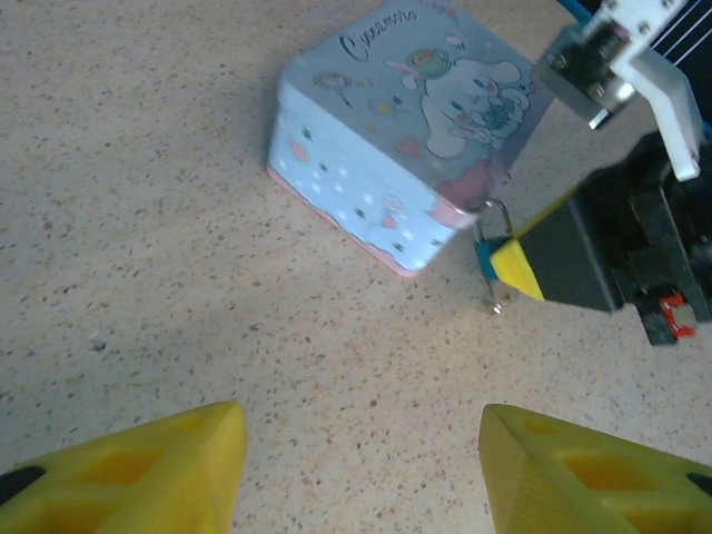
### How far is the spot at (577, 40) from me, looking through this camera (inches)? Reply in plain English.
The estimated depth of the spot at (577, 40) from the camera is 6.6 inches.

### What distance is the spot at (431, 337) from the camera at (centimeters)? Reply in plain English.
The spot at (431, 337) lies at roughly 26.0 centimeters from the camera.

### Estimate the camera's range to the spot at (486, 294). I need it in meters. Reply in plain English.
The distance between the lens and the spot at (486, 294) is 0.290 meters.

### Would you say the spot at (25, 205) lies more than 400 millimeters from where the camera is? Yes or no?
No.

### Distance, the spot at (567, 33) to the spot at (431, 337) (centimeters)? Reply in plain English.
The estimated distance from the spot at (431, 337) to the spot at (567, 33) is 16.7 centimeters.

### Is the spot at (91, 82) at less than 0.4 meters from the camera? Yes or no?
Yes.

